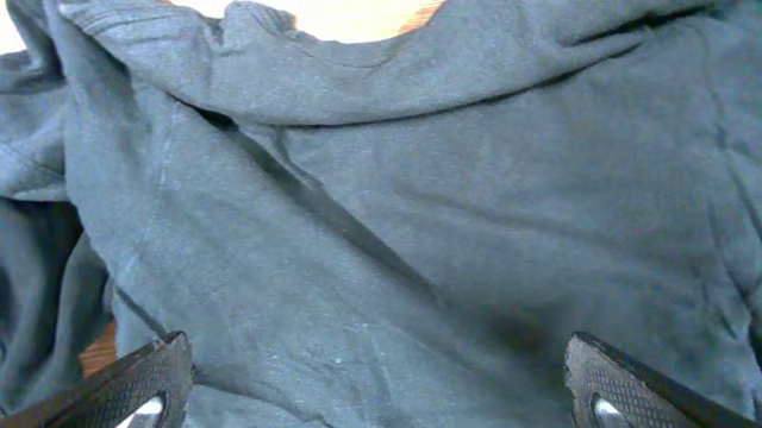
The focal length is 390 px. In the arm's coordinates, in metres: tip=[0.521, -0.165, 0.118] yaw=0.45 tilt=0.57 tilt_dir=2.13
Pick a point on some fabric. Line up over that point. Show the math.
Fabric: pixel (385, 208)
Where the gripper would land: (394, 297)
Offset right in the picture ≈ -0.005 m
Offset up in the picture ≈ 0.051 m
Picture right, in the arm's axes = (cos(yaw), sin(yaw)) = (cos(0.45), sin(0.45)) = (0.900, 0.435)
Picture up, in the arm's axes = (-sin(yaw), cos(yaw)) = (-0.435, 0.900)
Move = offset right × picture right + offset up × picture up = -0.005 × (0.900, 0.435) + 0.051 × (-0.435, 0.900) = (-0.027, 0.044) m
New position = tip + move = (0.521, -0.165) + (-0.027, 0.044) = (0.494, -0.121) m
Length of the move = √((-0.027)² + 0.044²) = 0.052 m
Lined up before moving (within 0.02 m)? 0.052 ≥ 0.02, so no
